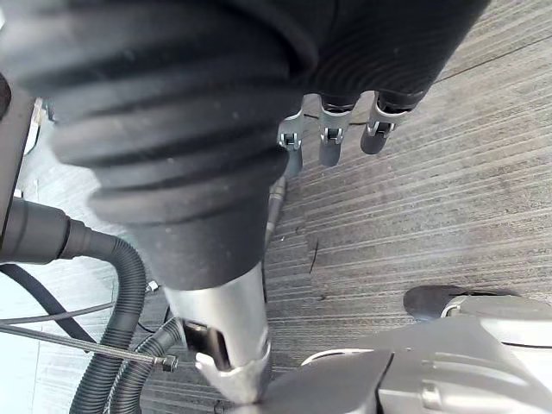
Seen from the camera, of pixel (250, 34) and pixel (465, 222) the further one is pixel (465, 222).
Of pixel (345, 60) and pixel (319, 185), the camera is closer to pixel (345, 60).
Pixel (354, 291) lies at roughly 61.2 centimeters from the camera.
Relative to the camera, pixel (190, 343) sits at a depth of 6.9 centimeters.
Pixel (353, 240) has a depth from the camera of 63.4 centimeters.
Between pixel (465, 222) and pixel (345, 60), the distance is 58.8 centimeters.
